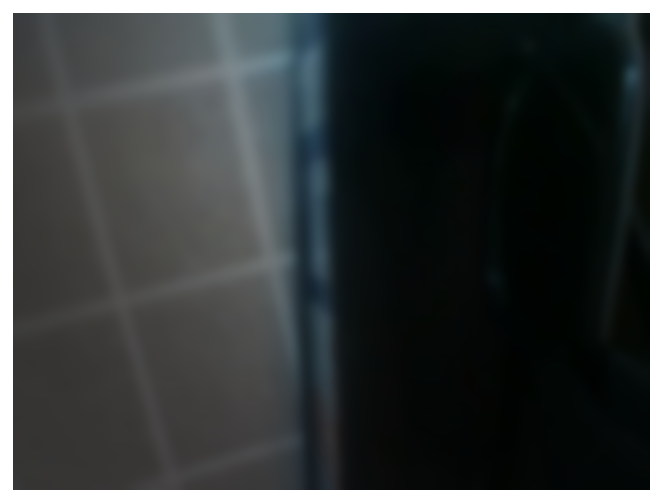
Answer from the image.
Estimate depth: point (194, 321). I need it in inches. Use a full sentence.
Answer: The distance from the camera to point (194, 321) is 7.1 in.
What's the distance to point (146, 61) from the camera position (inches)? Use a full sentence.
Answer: The photo places point (146, 61) at a depth of 6.7 in.
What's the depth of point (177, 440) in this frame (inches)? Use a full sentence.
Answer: Judging by eye, point (177, 440) is 7.2 in from the camera.
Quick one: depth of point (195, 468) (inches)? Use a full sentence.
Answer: The distance between the lens and point (195, 468) is 7.2 in.
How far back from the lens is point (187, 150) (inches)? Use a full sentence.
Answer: From where the picture was taken, point (187, 150) is about 6.9 in away.
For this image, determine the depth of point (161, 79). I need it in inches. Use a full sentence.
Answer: Point (161, 79) is at a depth of 6.8 in.
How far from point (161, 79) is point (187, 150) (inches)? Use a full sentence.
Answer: A string stretched from point (187, 150) to point (161, 79) would measure 0.8 in.
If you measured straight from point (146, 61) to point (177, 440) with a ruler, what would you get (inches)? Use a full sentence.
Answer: Between point (146, 61) and point (177, 440), the distance is 4.0 in.
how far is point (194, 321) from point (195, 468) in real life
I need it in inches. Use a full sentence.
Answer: The distance separating point (195, 468) and point (194, 321) is roughly 1.6 in.
